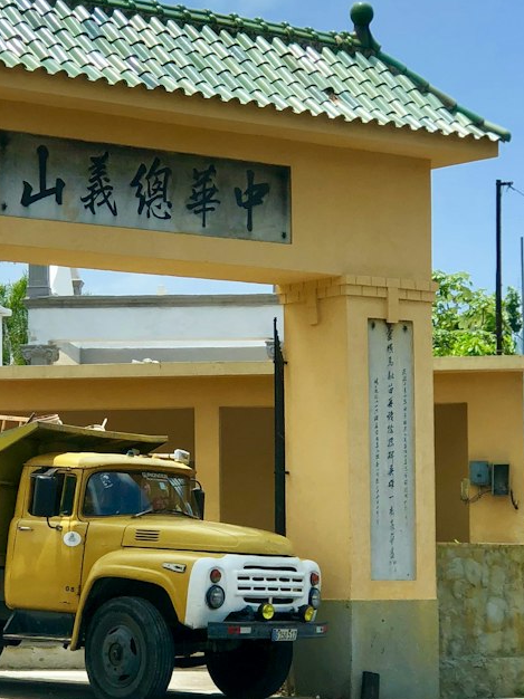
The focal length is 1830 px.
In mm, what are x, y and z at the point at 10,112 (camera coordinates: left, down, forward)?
(2412, -2281, 17462)

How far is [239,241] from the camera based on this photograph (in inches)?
749

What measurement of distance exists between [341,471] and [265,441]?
11470mm

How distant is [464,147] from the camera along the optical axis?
20.3 m

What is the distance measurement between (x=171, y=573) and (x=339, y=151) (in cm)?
519

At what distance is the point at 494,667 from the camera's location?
830 inches

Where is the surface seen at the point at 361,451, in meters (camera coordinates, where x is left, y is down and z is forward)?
(-1.06, 1.09, 19.61)

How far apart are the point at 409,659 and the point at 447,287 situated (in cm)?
4678

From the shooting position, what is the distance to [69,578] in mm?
18728

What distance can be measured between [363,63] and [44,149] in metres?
5.03

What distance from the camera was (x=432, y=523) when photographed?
65.5ft

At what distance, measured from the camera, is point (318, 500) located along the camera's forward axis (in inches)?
783

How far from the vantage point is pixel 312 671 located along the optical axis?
19.8 m

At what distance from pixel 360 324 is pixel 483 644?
4.16 m

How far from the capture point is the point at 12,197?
17435mm

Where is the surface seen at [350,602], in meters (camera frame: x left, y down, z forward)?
(-0.93, 2.67, 19.29)

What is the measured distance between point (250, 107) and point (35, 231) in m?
2.70

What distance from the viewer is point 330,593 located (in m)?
19.5
